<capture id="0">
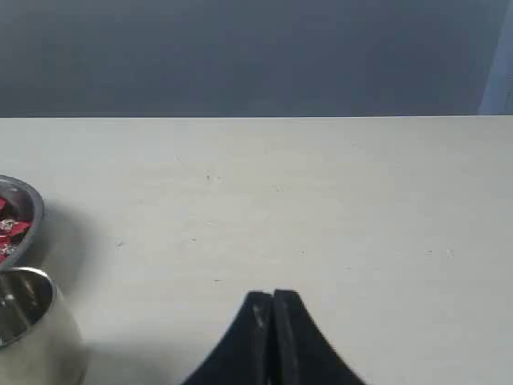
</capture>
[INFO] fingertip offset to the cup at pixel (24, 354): Left: 13.4 centimetres, down: 9.2 centimetres, forward: 10.3 centimetres.
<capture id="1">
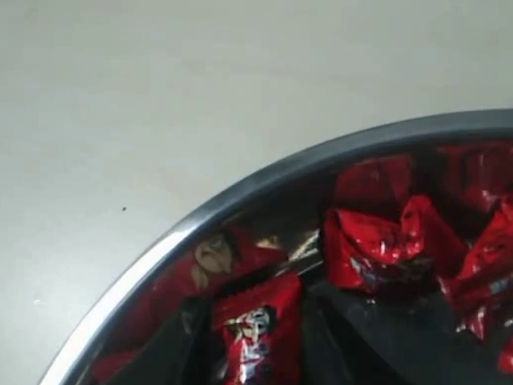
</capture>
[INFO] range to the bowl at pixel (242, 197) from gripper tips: 3.7 centimetres.
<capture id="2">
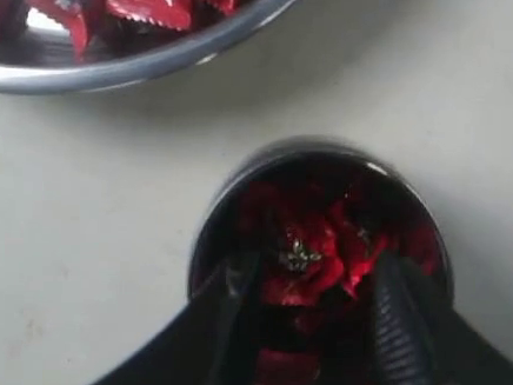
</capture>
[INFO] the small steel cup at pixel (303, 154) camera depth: 14.9 centimetres.
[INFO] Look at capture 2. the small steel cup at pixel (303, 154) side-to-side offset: Left: 0.4 centimetres.
